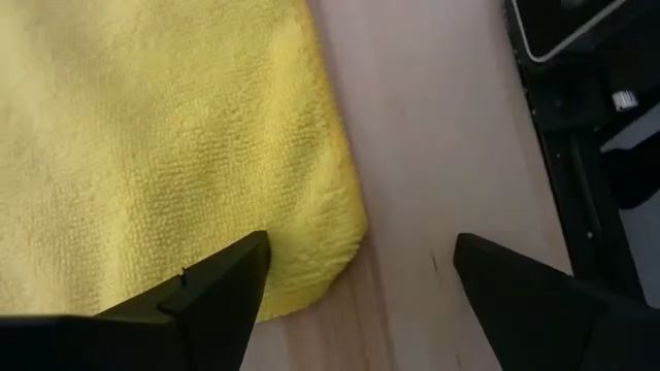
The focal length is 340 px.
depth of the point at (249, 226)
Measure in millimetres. about 113 millimetres
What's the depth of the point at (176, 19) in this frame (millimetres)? about 122 millimetres
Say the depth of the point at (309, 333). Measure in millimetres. about 113 millimetres
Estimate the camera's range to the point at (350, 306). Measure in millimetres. about 113 millimetres
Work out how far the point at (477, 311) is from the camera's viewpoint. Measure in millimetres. about 94 millimetres
